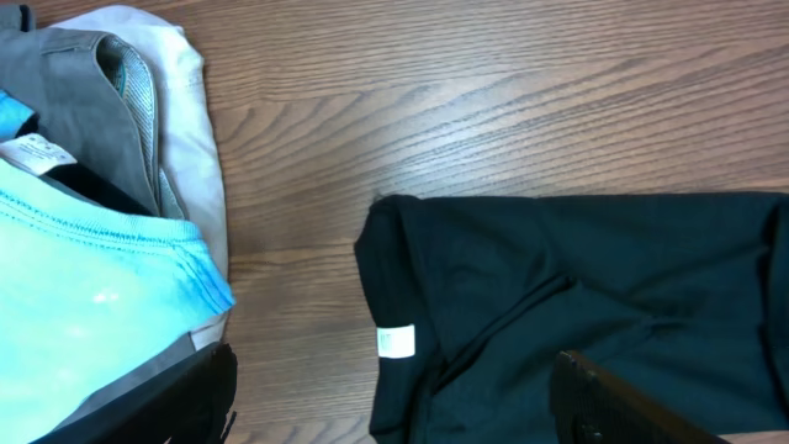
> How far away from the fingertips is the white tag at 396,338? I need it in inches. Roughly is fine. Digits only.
10
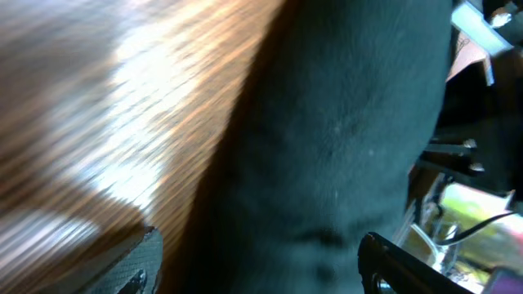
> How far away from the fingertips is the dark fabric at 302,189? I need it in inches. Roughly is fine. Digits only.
1
